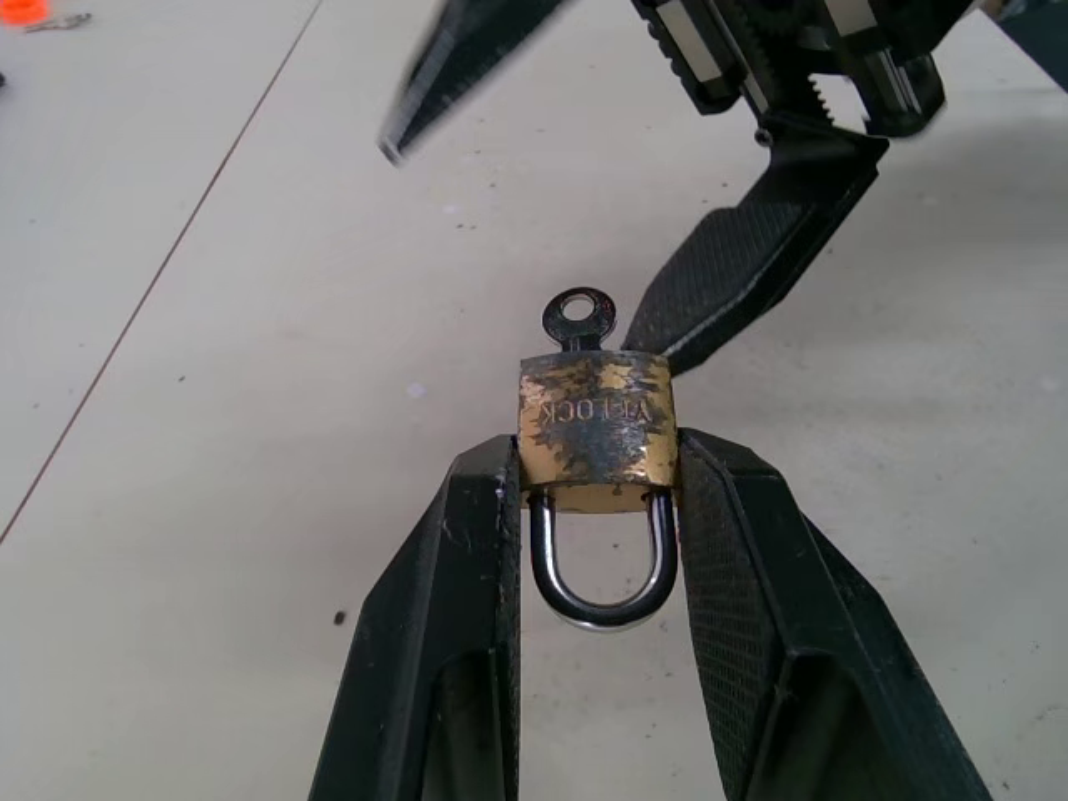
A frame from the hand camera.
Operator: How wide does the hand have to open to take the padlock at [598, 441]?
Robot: approximately 2.3cm
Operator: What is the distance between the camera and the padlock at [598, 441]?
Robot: approximately 9.3cm
